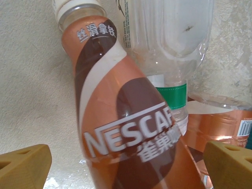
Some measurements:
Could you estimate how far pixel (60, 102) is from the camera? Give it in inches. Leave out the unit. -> 4.8
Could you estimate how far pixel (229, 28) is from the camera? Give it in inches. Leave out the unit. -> 8.0
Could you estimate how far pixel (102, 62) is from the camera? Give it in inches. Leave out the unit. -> 3.1
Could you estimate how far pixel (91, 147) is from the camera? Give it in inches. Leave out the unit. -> 2.8
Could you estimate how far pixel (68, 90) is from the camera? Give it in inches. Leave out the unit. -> 4.9
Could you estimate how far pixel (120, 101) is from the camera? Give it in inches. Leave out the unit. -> 2.9
